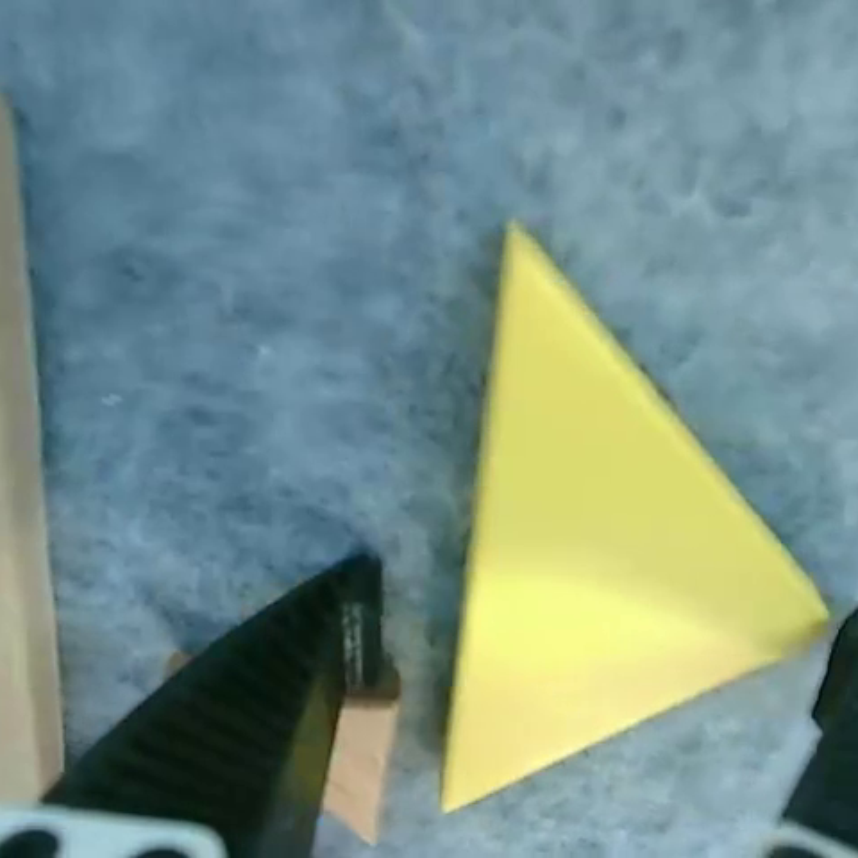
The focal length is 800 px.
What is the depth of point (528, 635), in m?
0.11
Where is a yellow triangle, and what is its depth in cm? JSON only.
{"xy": [588, 537], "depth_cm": 10.0}
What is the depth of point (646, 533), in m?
0.10
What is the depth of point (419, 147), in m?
0.08
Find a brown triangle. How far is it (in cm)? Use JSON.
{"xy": [367, 758], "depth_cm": 12.4}
